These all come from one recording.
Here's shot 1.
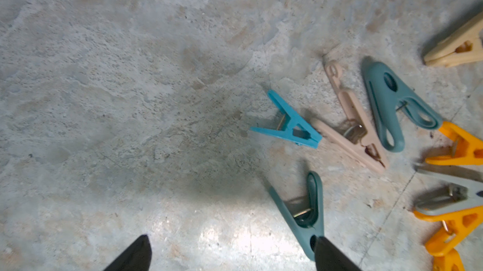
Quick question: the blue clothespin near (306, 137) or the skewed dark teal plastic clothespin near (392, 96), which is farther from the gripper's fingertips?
the skewed dark teal plastic clothespin

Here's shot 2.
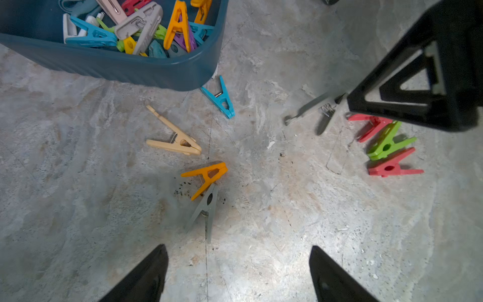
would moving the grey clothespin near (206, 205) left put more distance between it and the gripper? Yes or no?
yes

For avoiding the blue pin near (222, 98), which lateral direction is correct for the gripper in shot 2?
right

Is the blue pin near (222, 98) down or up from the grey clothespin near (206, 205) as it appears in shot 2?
up

